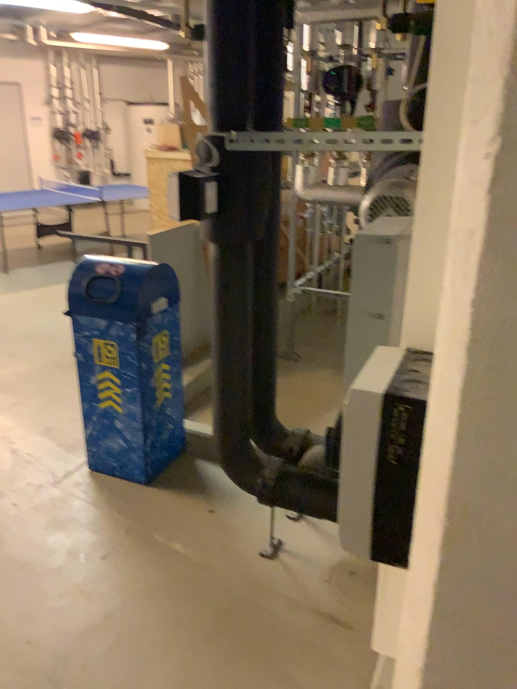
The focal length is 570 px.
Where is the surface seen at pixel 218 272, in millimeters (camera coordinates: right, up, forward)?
(-138, 229, 2012)

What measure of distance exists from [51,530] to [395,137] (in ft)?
6.85

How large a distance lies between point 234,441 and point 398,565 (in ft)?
5.32

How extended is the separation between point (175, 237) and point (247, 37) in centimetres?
232

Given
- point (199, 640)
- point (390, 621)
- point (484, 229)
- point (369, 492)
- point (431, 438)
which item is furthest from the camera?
point (199, 640)

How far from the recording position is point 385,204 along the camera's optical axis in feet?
4.28

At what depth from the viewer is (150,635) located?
1.99 meters

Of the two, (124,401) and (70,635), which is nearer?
(70,635)

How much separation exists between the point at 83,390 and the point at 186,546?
2.98 ft

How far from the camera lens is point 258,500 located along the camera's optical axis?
2230 mm

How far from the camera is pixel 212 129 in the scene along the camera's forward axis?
5.89 feet

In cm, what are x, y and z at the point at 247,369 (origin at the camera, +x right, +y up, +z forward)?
(-4, -13, 236)

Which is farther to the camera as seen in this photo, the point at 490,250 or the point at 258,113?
the point at 258,113

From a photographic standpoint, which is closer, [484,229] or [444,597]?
[484,229]

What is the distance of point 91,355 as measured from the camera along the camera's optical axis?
2691 mm

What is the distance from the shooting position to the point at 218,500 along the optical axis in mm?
2703

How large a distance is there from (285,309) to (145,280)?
217 centimetres

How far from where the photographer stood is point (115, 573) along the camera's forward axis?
2.25 m

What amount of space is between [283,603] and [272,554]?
0.25m

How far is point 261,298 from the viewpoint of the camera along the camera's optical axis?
2.33 meters

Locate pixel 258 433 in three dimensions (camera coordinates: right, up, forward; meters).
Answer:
(0.00, -0.42, 2.48)

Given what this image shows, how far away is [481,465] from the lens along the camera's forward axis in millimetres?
578

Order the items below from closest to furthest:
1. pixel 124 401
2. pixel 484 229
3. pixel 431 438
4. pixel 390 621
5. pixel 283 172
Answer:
pixel 484 229 → pixel 431 438 → pixel 390 621 → pixel 124 401 → pixel 283 172
